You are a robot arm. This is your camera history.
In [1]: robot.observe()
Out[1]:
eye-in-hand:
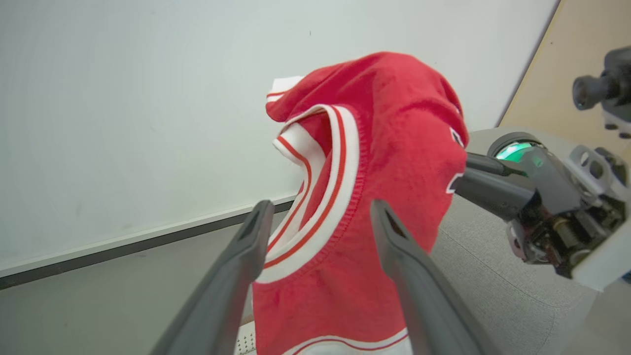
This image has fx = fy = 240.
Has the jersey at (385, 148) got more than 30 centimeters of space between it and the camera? no
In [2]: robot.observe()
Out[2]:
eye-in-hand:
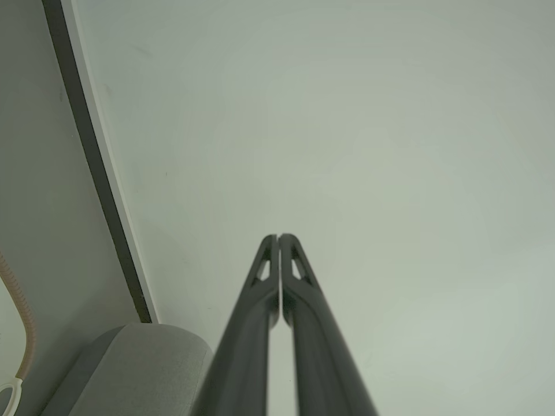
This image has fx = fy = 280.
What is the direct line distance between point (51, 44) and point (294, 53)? 52.1 centimeters
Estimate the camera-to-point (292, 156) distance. 70.5 centimeters
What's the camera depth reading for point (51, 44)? 58.6 centimeters
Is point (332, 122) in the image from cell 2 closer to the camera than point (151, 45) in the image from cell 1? no
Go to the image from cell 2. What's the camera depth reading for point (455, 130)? 66.9 centimeters
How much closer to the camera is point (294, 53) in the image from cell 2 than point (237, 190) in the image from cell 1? 17.9 centimeters
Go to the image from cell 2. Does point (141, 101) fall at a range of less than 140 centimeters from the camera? yes
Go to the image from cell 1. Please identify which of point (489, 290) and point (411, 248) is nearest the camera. point (411, 248)
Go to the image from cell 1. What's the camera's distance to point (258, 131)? 71.8 centimeters
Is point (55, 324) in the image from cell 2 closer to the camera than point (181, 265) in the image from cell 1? yes
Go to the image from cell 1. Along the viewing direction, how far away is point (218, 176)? 72.1 centimeters
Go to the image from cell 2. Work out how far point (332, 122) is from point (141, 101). 44.6 centimeters
